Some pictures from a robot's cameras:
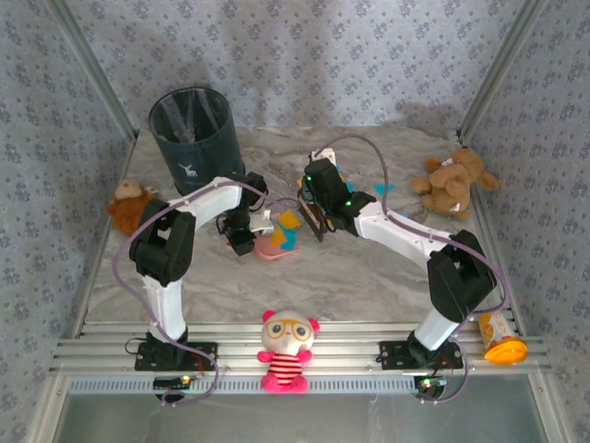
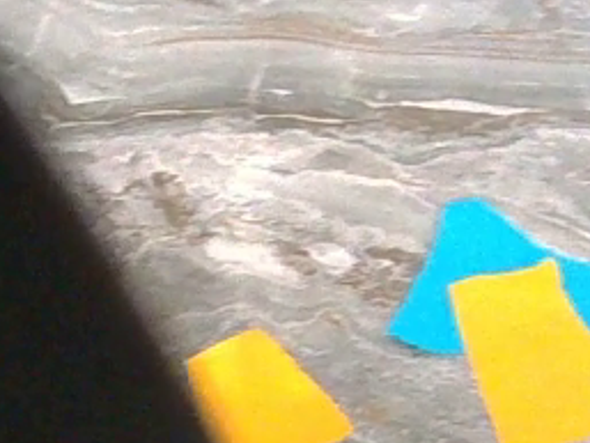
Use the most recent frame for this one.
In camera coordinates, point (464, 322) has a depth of 32.5 centimetres.
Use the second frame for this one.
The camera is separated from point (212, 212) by 35.4 centimetres.
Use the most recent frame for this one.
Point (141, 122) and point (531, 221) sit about 16.1 centimetres from each other.
